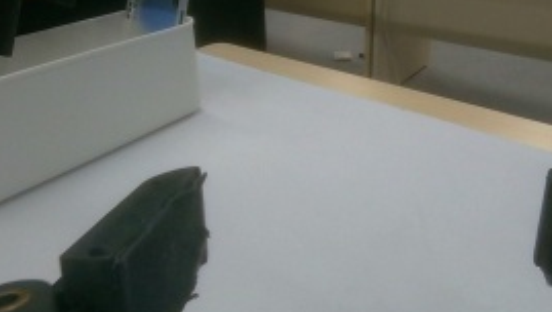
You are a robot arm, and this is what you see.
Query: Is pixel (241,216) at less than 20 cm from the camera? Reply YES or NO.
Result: NO.
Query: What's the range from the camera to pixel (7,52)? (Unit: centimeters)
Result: 40.1 cm.
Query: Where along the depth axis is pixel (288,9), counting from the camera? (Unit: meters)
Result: 2.100 m.
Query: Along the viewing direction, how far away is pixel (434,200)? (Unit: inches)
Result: 13.3 in.
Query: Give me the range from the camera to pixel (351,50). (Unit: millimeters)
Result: 2646 mm.
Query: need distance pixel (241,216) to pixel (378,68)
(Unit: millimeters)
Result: 1797 mm.
